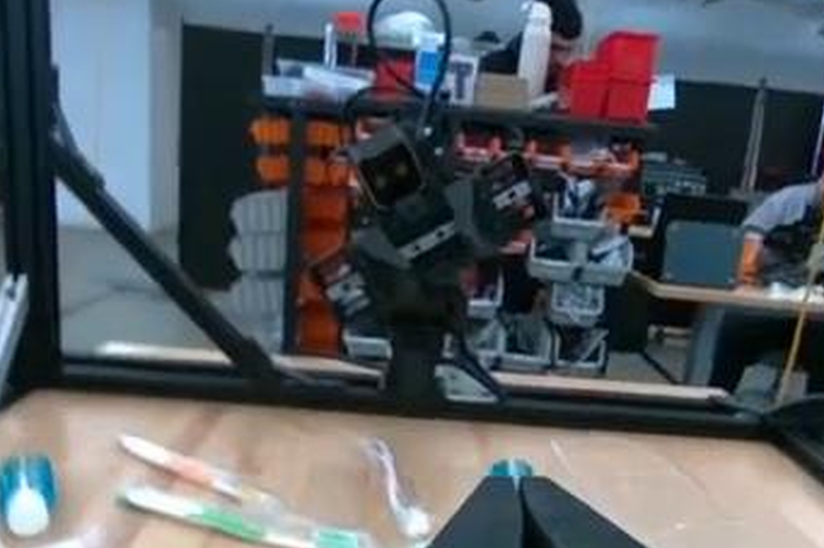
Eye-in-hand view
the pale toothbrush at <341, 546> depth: 0.506 m.
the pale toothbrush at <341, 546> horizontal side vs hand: Left.
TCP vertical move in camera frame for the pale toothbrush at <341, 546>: Down.
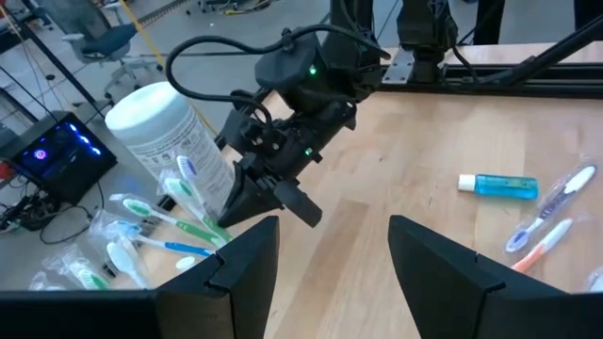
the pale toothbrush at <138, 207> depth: 0.344 m.
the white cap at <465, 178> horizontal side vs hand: Right.
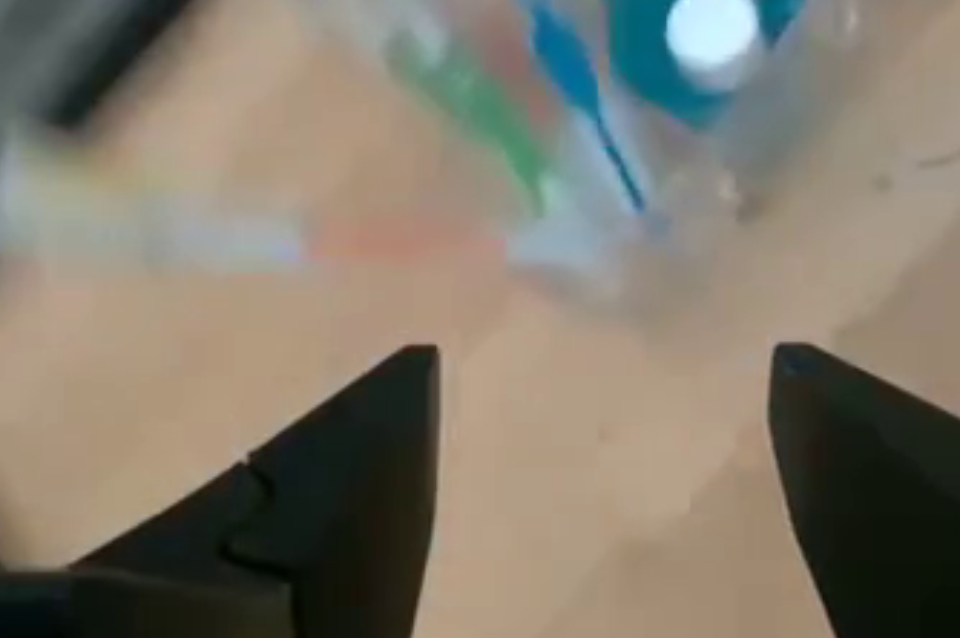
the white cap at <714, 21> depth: 0.233 m.
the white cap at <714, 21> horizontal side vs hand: Right.
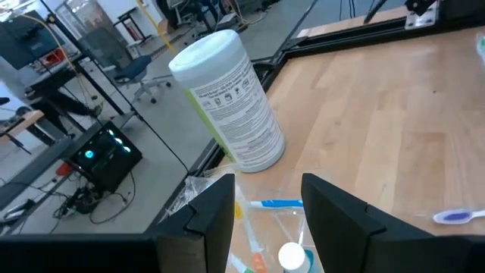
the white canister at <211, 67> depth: 0.304 m.
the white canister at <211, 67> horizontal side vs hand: Left.
